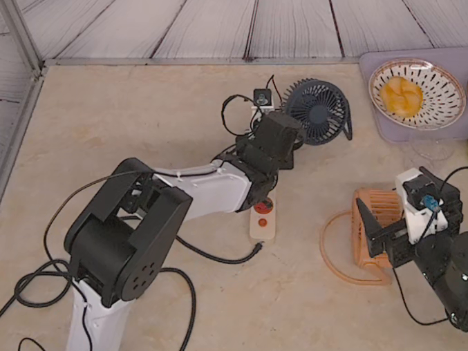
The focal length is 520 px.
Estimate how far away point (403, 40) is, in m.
1.232
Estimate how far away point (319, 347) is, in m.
0.825
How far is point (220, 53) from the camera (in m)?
1.262
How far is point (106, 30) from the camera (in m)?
1.210
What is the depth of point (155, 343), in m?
0.833
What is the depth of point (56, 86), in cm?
120.7
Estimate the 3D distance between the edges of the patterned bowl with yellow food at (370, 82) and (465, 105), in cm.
20.4
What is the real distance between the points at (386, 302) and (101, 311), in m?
0.507
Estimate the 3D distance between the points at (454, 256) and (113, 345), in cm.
40.3
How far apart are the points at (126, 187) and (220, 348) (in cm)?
40.7
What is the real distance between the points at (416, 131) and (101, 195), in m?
0.737
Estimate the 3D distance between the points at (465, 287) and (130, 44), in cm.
92.0
